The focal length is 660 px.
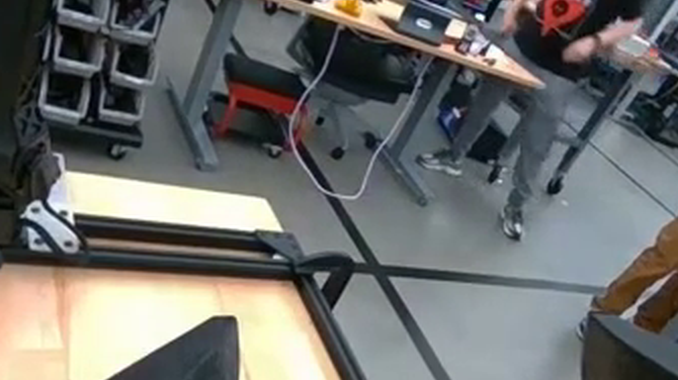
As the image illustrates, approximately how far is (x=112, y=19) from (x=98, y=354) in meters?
1.895

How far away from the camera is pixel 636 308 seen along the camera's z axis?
2985 millimetres

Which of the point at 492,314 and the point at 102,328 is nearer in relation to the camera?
the point at 102,328

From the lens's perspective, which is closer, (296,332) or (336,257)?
(296,332)

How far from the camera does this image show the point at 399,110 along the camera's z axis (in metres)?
3.910

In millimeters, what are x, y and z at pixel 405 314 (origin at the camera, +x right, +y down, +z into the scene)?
(256, 479, 2477)

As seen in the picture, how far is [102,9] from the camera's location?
225.6 cm

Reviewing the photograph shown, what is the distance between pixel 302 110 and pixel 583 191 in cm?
250.3

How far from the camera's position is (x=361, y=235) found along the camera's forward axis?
284.1 centimetres

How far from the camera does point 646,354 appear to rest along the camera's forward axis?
85mm

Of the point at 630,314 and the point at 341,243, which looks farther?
the point at 630,314

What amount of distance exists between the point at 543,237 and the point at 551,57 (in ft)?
3.543

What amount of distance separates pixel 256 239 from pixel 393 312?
1648 mm

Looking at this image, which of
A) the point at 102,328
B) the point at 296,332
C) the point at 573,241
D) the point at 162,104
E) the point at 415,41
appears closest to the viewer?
the point at 102,328

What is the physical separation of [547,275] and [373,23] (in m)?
1.538

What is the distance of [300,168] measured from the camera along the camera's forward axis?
10.311ft

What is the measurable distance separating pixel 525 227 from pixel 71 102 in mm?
2458

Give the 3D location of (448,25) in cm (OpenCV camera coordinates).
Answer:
(49.3, -73.7, 297.5)

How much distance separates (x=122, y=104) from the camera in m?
2.550

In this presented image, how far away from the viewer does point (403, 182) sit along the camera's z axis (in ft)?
11.515

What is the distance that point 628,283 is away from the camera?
287.8cm

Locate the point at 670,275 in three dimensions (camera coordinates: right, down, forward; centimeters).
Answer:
(146.4, 38.1, 283.0)

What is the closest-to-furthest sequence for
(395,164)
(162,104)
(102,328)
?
(102,328), (162,104), (395,164)
